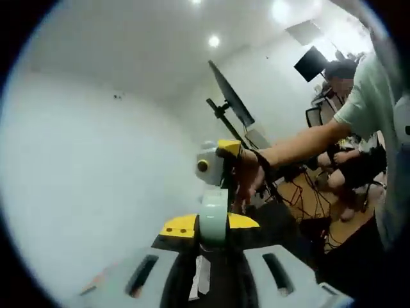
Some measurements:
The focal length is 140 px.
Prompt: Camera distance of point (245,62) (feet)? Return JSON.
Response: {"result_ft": 6.7}

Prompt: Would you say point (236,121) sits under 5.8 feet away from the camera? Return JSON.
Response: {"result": false}

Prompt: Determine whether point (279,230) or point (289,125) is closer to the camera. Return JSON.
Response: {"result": "point (279,230)"}

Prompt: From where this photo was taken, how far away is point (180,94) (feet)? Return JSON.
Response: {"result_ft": 7.7}

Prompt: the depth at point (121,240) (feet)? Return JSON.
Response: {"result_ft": 1.6}

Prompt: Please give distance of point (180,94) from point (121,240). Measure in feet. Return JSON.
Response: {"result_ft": 8.0}

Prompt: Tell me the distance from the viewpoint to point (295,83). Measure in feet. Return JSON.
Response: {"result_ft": 6.3}

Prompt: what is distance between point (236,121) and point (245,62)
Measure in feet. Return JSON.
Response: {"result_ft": 3.9}

